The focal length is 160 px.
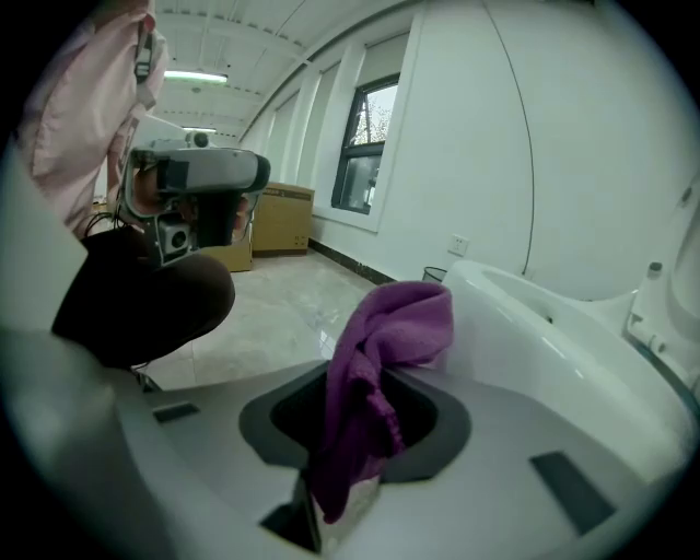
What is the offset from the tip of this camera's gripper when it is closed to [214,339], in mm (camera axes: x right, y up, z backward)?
(-449, -147, -320)

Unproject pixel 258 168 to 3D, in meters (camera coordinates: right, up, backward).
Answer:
(-0.068, 0.078, -0.095)

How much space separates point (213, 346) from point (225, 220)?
502 millimetres

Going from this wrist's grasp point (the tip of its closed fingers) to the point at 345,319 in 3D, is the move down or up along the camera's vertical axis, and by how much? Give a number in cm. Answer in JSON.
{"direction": "down", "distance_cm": 12.5}

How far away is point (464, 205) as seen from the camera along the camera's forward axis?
699mm

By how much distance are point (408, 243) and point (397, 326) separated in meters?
0.929

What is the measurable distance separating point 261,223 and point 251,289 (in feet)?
1.836

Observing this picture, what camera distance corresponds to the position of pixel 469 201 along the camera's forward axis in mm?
677

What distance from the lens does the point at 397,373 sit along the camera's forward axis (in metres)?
0.082

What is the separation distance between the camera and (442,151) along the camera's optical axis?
2.326 ft

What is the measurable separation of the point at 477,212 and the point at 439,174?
0.970 feet

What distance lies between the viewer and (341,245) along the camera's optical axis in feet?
4.361

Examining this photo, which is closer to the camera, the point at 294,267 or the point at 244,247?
the point at 244,247

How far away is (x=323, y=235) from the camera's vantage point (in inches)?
58.29

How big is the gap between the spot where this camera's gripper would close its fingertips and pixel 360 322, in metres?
0.032

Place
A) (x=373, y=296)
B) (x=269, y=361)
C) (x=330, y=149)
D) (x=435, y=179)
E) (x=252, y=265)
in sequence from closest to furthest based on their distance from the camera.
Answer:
(x=373, y=296)
(x=269, y=361)
(x=435, y=179)
(x=252, y=265)
(x=330, y=149)

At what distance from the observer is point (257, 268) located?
3.242 ft

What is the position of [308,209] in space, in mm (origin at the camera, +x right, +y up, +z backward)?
(-361, 548, -1229)

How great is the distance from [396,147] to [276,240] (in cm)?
107.0

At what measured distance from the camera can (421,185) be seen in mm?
830

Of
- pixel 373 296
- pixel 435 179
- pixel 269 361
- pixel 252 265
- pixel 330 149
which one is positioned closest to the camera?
pixel 373 296

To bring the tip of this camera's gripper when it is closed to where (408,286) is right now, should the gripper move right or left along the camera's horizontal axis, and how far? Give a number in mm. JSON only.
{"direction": "right", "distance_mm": 42}

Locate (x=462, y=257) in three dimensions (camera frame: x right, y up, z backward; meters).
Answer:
(0.544, 0.105, -0.746)

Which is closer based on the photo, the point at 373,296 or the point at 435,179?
the point at 373,296

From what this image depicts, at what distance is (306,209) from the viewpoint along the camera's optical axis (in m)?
1.217

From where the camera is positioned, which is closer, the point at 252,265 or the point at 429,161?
the point at 429,161

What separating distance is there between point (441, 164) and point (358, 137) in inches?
46.64
